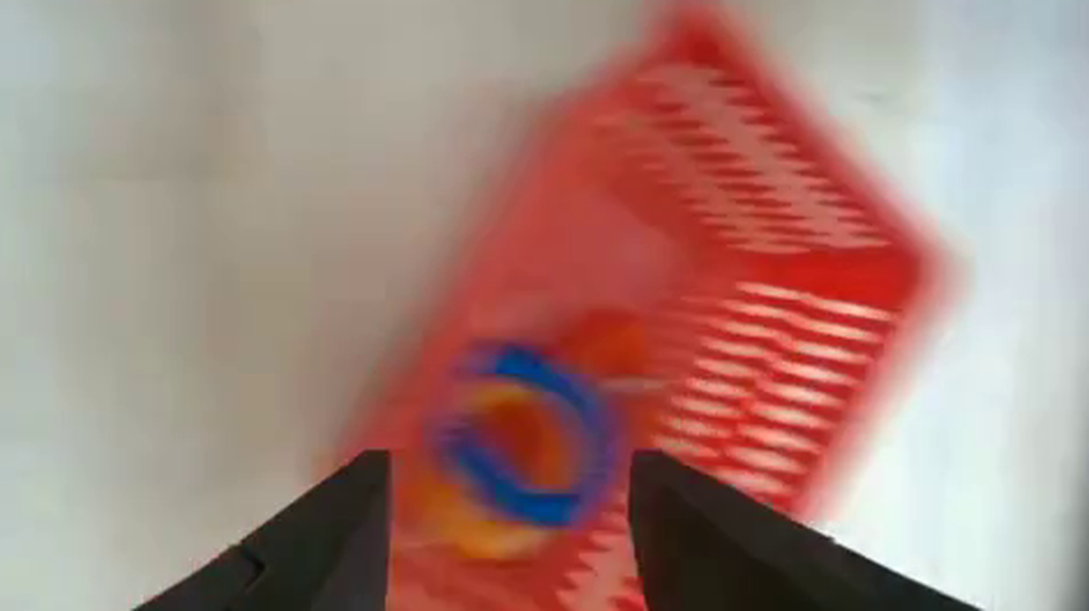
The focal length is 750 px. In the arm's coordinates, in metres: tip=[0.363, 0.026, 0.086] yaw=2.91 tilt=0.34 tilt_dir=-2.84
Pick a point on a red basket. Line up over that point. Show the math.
Red basket: at (693, 215)
Spot straight below the gripper: (389, 352)
Offset right in the picture ~ 0.092 m
Offset up in the picture ~ 0.036 m
Picture right, in the arm's axes = (cos(yaw), sin(yaw)) = (cos(2.91), sin(2.91)) = (-0.973, 0.230)
Picture up, in the arm's axes = (-sin(yaw), cos(yaw)) = (-0.230, -0.973)
Move = offset right * picture right + offset up * picture up = 0.092 * (-0.973, 0.230) + 0.036 * (-0.230, -0.973) = (-0.098, -0.014) m
Target = tip + move = (0.363, 0.026) + (-0.098, -0.014) = (0.265, 0.012) m
Length of the move = sqrt((-0.098)**2 + (-0.014)**2) = 0.099 m
Lined up already (within 0.02 m)? 0.099 >= 0.02, so no
